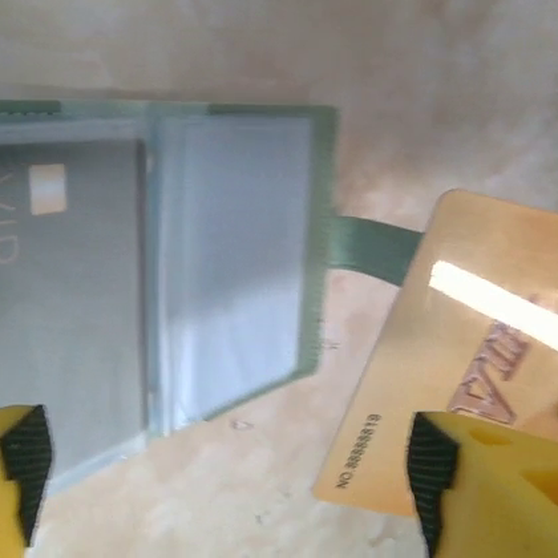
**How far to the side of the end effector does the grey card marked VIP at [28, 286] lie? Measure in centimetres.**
4.8 left

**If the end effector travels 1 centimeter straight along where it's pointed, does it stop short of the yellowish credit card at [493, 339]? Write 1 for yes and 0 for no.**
1

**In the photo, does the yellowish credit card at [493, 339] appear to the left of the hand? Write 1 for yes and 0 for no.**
0

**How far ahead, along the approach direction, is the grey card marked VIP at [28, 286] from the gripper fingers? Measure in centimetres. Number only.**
3.7

